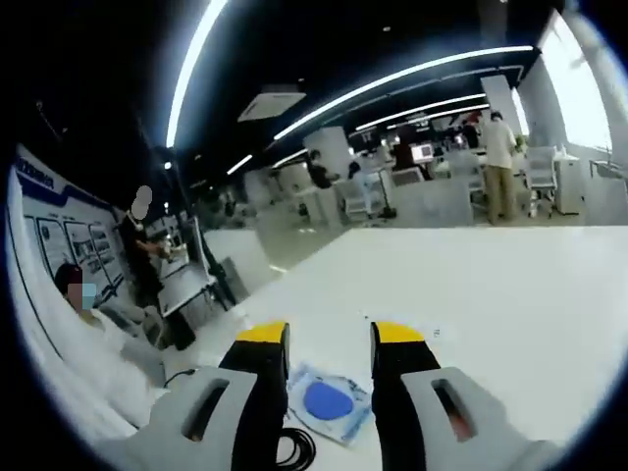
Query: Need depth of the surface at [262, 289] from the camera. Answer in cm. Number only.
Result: 85
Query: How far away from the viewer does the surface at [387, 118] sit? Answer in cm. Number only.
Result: 415
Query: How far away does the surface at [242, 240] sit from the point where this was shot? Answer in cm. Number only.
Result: 217
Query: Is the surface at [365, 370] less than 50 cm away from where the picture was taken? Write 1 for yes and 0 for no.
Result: 1
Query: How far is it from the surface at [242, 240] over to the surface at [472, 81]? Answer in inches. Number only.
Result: 219
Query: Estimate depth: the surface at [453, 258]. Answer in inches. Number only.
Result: 24
